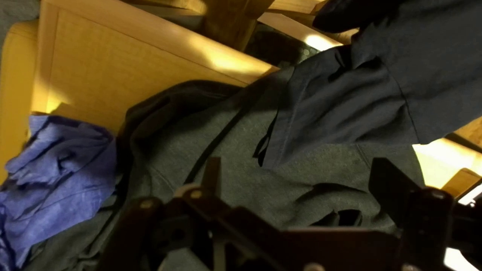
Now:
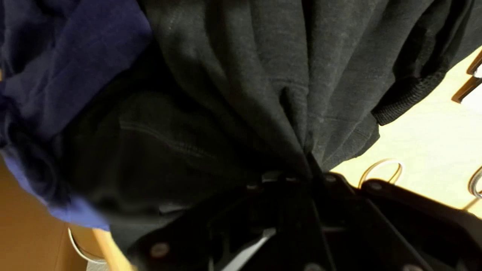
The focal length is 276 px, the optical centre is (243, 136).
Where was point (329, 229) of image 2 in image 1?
on the gripper
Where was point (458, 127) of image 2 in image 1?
out of view
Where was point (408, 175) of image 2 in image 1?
out of view
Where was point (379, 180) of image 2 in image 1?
on the gripper
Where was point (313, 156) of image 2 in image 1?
on the gripper
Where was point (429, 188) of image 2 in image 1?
out of view
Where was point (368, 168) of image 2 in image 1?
out of view
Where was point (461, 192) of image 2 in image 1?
out of view
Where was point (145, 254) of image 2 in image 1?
on the gripper
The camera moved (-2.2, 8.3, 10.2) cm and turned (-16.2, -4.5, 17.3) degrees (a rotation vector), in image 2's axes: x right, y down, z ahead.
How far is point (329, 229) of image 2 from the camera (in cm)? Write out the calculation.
In image 1: it moves with the camera, so can't triangulate
Estimated depth: about 9.8 cm
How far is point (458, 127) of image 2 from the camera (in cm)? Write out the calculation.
In image 1: out of view, so can't triangulate
Estimated depth: about 40.0 cm
